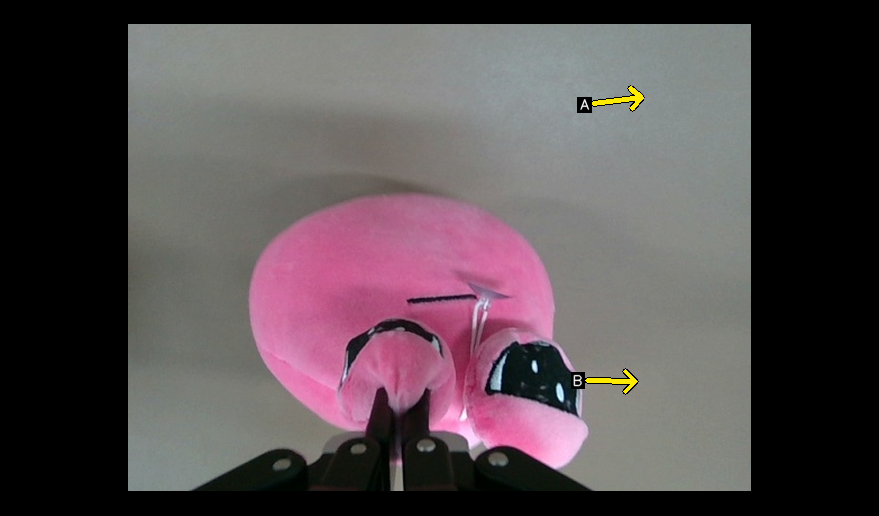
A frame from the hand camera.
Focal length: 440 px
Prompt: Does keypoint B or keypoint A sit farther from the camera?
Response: keypoint B

